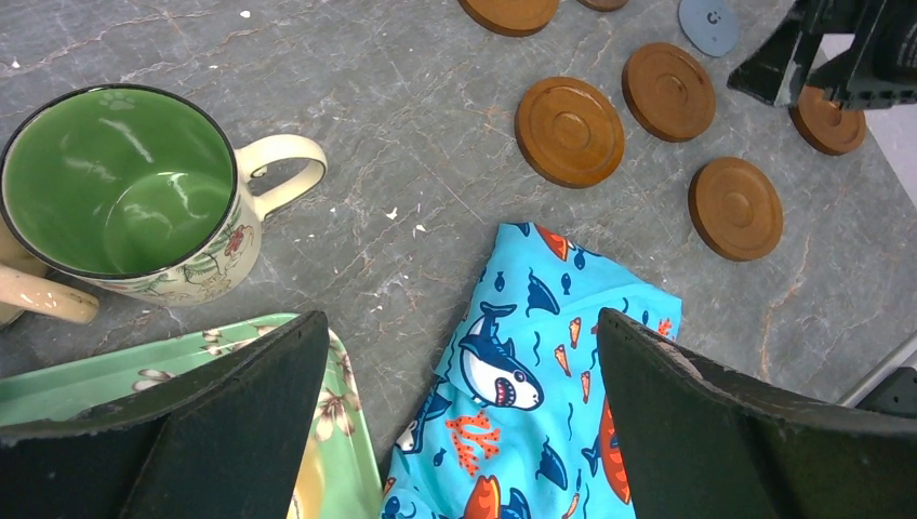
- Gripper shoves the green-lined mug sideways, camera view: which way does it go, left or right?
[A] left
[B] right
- [A]
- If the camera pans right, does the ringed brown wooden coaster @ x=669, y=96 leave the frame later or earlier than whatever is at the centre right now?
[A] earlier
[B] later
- [B]
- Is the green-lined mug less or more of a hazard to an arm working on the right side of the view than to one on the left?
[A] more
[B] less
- [B]
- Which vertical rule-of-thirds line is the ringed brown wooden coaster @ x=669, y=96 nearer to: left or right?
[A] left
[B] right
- [B]
